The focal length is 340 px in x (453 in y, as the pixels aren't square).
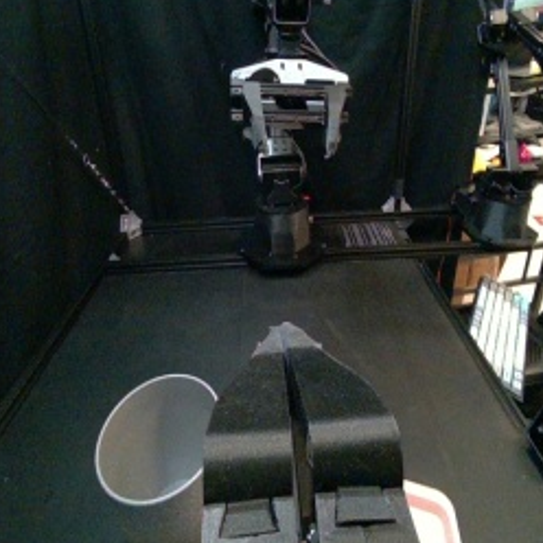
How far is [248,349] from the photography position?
1.944 feet

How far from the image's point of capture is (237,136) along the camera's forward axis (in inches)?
37.78

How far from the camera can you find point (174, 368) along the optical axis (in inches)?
22.79

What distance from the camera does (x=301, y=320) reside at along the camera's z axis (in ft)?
2.14

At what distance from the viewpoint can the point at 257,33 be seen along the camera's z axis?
87.1 centimetres

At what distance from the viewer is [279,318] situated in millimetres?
656
